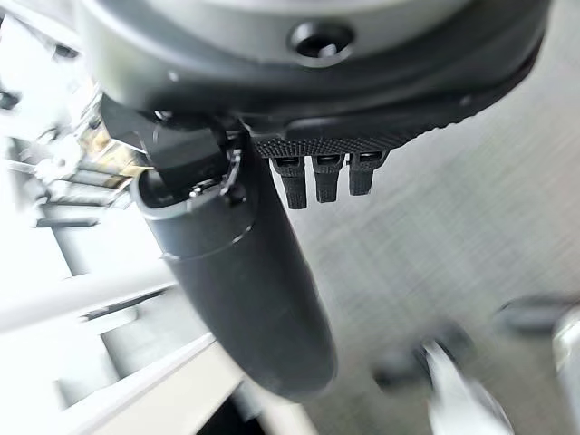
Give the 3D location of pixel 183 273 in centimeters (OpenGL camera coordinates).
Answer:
(-2.5, -1.1, -6.5)

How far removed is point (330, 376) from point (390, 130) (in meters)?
0.079

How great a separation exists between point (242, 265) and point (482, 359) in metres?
0.635

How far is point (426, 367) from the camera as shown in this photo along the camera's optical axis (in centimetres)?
54.7

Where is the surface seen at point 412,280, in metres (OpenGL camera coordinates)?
(0.253, -0.112, -0.564)

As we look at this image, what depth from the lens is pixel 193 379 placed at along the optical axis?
49.1 centimetres

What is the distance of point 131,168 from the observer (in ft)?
2.776

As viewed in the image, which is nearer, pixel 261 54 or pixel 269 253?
pixel 261 54

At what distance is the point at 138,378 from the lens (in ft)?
1.502

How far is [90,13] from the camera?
3.9 cm

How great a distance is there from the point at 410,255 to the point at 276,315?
21.81 inches

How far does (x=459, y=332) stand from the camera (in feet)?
1.748

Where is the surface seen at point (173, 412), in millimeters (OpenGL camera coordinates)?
(-180, -290, -424)

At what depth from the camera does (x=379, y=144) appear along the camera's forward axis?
0.227 feet

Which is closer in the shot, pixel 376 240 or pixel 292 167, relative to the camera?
pixel 292 167

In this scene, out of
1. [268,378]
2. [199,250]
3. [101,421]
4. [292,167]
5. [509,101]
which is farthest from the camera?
[509,101]

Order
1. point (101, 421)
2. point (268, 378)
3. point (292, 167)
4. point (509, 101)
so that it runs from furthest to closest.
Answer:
point (509, 101) > point (101, 421) > point (292, 167) > point (268, 378)

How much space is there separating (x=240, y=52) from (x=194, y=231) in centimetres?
3.5

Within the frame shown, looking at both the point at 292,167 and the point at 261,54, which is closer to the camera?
the point at 261,54

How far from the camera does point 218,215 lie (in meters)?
0.059

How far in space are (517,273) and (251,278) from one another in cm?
61.6

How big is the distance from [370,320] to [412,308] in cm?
9.0

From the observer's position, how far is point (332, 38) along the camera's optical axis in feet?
0.138
